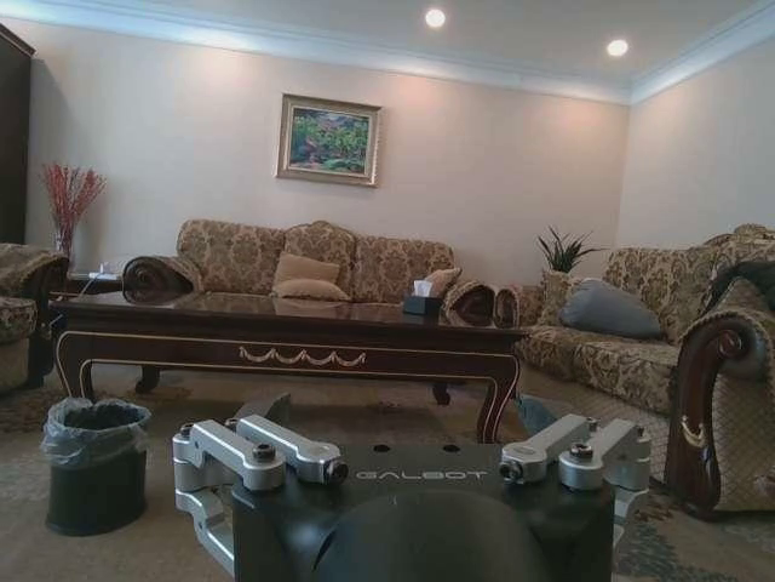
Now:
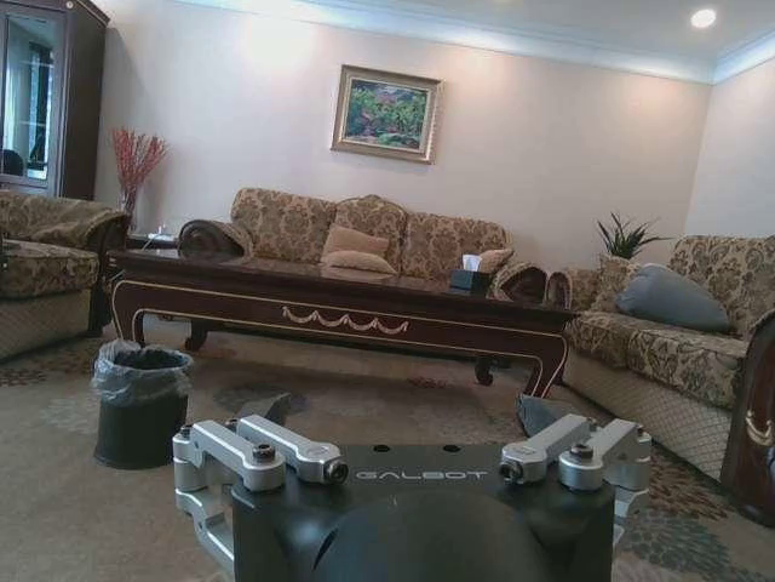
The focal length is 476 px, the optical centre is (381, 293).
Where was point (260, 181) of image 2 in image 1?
[206, 212]
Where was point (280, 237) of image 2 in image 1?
[229, 267]
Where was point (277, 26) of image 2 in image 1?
[215, 56]
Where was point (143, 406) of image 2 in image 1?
[99, 467]
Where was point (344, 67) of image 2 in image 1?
[285, 96]
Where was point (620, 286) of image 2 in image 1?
[563, 300]
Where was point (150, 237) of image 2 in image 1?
[91, 276]
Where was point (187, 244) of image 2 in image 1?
[132, 282]
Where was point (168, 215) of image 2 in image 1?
[109, 252]
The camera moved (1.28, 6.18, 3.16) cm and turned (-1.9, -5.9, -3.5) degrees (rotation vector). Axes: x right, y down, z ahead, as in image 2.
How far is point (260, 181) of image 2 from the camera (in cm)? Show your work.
In image 1: (206, 212)
Lens distortion: small
With the camera's turn undone = (206, 212) rotated by (1.9, 5.9, 3.5) degrees = (264, 190)
Disparity in y = 190 - 181 = 9 px, too small to triangulate
Depth by eye ≈ 375.7 cm
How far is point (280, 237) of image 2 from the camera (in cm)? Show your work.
In image 1: (229, 267)
Lens distortion: small
With the camera's turn undone = (229, 267) rotated by (1.9, 5.9, 3.5) degrees = (283, 244)
Disparity in y = 244 - 237 = 7 px, too small to triangulate
Depth by eye ≈ 345.6 cm
